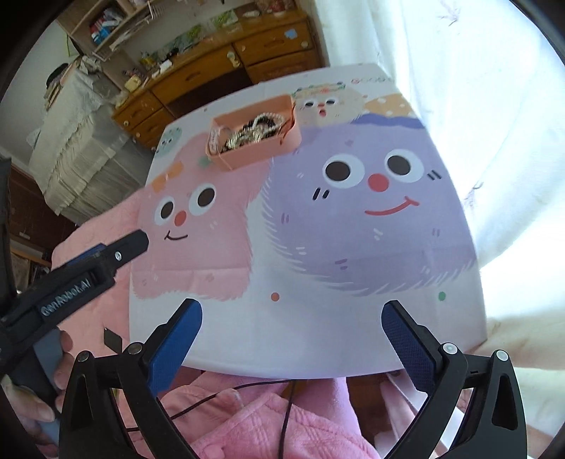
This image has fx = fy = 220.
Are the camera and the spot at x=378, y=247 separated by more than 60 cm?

No

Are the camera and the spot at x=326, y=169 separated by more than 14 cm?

Yes

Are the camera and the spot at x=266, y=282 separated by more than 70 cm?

No

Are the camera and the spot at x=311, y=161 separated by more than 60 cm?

No

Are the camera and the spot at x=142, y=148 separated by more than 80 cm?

Yes

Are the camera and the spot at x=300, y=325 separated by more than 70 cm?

No

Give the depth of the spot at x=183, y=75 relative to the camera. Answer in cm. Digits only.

72.0

